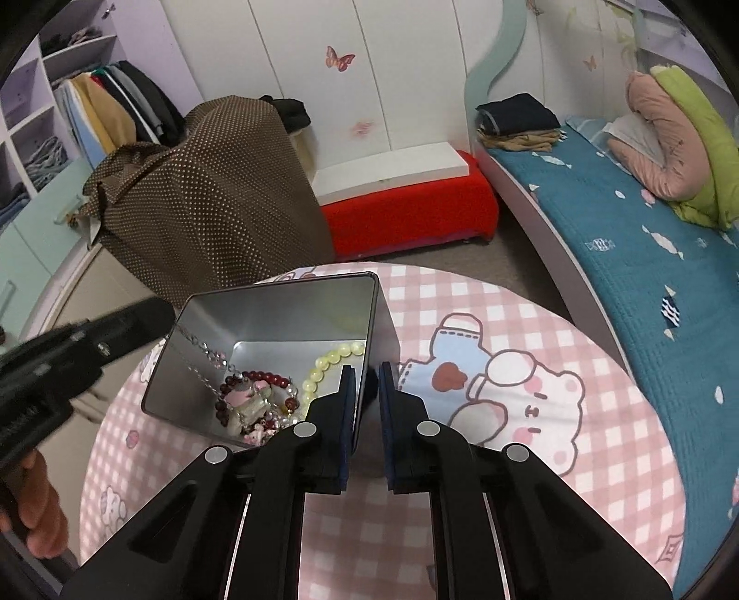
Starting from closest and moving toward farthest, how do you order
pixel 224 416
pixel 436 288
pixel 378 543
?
pixel 378 543
pixel 224 416
pixel 436 288

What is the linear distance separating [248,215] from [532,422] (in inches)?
27.39

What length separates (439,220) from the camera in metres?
1.098

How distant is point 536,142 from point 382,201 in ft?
2.247

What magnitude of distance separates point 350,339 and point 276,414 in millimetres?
74

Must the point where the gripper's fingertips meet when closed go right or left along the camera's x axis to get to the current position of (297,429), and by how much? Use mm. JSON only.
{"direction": "left", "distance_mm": 21}

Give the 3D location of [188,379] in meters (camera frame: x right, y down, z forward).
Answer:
(-0.126, 0.052, 0.174)

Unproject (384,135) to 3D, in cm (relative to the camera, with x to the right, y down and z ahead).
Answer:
(9.6, -78.8, 114.2)

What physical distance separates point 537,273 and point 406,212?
1.992 ft

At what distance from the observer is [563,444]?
0.122 meters

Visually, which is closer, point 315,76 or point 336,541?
point 336,541

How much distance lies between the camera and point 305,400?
7.11 inches

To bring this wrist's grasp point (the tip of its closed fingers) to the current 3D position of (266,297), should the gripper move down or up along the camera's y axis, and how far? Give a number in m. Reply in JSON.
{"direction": "up", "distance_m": 0.043}

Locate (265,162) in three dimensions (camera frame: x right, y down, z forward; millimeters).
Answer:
(-284, -422, 722)

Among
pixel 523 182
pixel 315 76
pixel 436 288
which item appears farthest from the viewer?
pixel 315 76

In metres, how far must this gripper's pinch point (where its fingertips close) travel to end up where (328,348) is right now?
0.081

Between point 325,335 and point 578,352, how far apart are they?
18.0 cm

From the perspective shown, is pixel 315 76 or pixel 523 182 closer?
pixel 523 182

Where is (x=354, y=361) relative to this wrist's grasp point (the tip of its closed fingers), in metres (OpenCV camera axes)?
(-0.007, 0.000, 0.062)

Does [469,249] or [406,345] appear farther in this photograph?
[469,249]

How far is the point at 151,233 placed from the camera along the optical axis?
0.613 meters

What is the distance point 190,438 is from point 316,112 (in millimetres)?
1298

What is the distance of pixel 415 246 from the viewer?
3.953 ft

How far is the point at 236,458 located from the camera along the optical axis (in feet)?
0.226

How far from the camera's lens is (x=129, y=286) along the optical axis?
2.282 feet

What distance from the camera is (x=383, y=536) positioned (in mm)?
120

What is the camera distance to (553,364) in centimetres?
15.3
